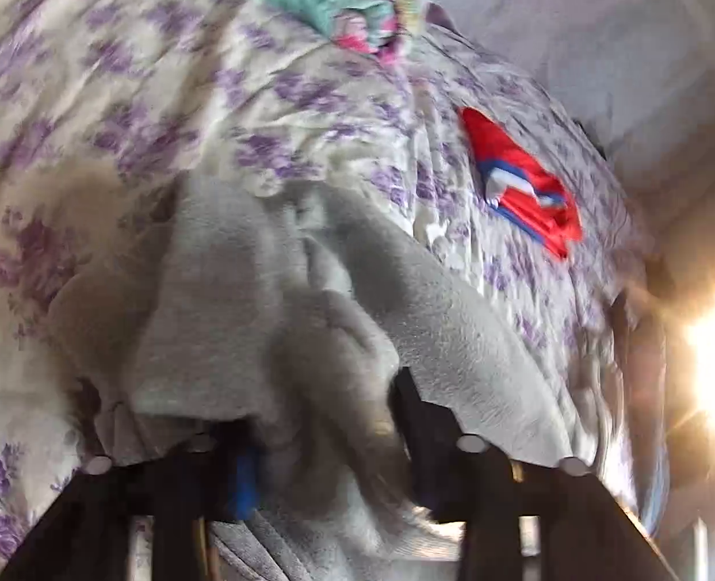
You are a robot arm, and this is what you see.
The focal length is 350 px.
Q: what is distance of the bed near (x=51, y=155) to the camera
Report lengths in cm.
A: approximately 11.9 cm
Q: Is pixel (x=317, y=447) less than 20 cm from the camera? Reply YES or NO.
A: YES
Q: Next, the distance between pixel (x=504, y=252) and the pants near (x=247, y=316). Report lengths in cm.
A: approximately 35.2 cm
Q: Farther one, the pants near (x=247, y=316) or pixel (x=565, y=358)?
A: pixel (x=565, y=358)
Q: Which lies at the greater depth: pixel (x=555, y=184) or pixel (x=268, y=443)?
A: pixel (x=555, y=184)
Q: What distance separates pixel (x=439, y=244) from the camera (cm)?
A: approximately 30.0 cm
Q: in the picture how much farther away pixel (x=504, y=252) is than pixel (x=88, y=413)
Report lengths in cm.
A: approximately 28.5 cm
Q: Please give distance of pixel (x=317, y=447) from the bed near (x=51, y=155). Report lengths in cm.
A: approximately 18.5 cm
